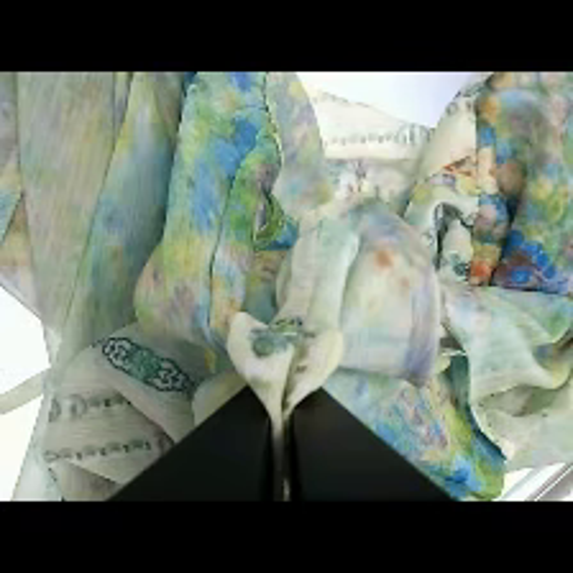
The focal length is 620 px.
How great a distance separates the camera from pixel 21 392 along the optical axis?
0.265m

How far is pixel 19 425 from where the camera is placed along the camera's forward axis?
26.9cm

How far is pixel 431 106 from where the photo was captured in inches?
11.99

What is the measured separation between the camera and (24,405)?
0.267 m

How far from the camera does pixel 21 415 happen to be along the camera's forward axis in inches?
10.56
